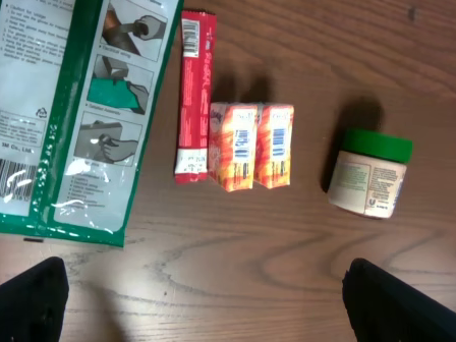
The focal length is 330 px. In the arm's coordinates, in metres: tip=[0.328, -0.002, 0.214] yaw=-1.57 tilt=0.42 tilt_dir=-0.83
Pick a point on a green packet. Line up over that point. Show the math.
Green packet: at (81, 45)
Going straight down, the gripper lands at: (127, 157)
Gap right in the image ≈ -0.033 m
Gap up in the image ≈ 0.092 m
Image right, in the arm's axes = (cos(yaw), sin(yaw)) = (cos(-1.57), sin(-1.57)) = (0.001, -1.000)
Image up, in the arm's axes = (-sin(yaw), cos(yaw)) = (1.000, 0.001)
Move = gap right × image right + gap up × image up = -0.033 × (0.001, -1.000) + 0.092 × (1.000, 0.001) = (0.092, 0.033) m
New position = tip + move = (0.328, -0.002) + (0.092, 0.033) = (0.420, 0.031) m
Length of the move = √(0.092² + 0.033²) = 0.098 m
Lined up to begin with (within 0.02 m)? 0.098 ≥ 0.02, so no
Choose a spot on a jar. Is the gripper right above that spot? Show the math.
Jar: at (374, 159)
Going straight down, the gripper lands at: (127, 157)
Gap right in the image ≈ 0.232 m
Gap up in the image ≈ -0.005 m
Image right, in the arm's axes = (cos(yaw), sin(yaw)) = (cos(-1.57), sin(-1.57)) = (0.001, -1.000)
Image up, in the arm's axes = (-sin(yaw), cos(yaw)) = (1.000, 0.001)
Move = gap right × image right + gap up × image up = 0.232 × (0.001, -1.000) + (-0.005) × (1.000, 0.001) = (-0.005, -0.232) m
New position = tip + move = (0.328, -0.002) + (-0.005, -0.232) = (0.323, -0.234) m
Length of the move = √((-0.005)² + (-0.232)²) = 0.232 m
Lined up (within 0.02 m)? 0.232 ≥ 0.02, so no
